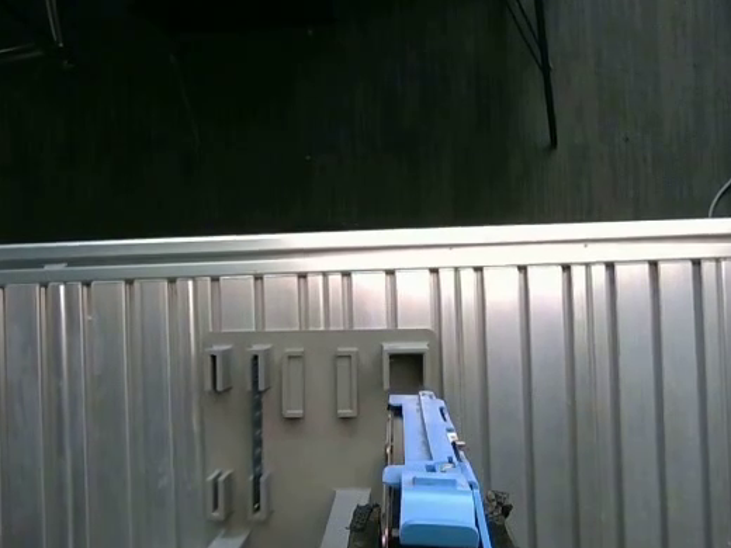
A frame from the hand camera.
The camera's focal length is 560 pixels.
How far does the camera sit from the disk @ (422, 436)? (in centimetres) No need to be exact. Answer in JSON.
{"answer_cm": 19}
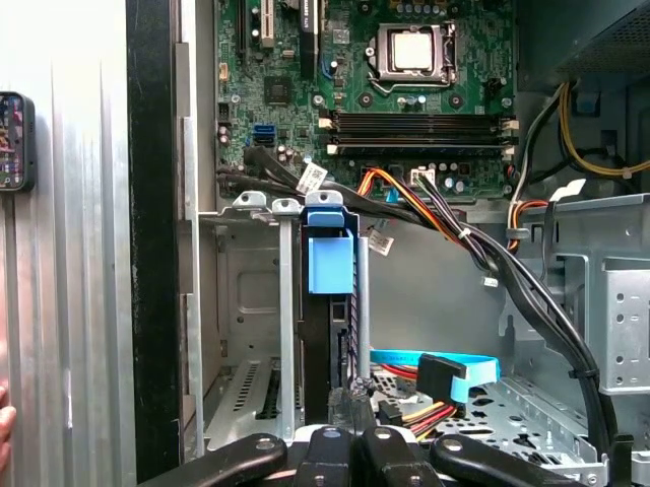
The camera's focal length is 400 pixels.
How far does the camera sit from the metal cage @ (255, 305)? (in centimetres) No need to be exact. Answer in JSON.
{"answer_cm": 34}
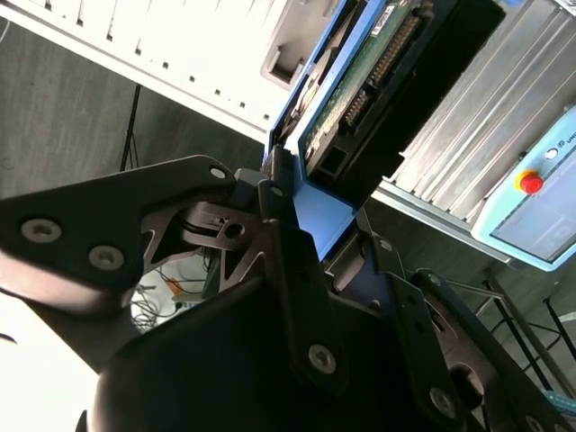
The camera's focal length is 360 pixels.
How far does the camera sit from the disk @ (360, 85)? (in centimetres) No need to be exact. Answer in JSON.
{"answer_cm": 12}
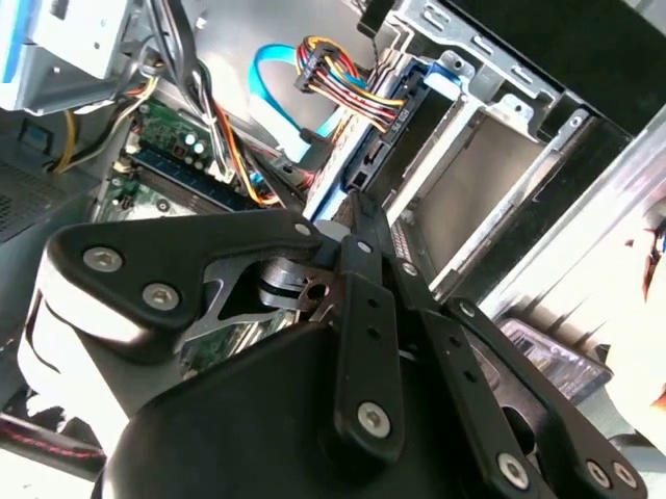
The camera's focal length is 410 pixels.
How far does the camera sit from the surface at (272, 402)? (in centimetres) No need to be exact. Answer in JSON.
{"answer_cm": 7}
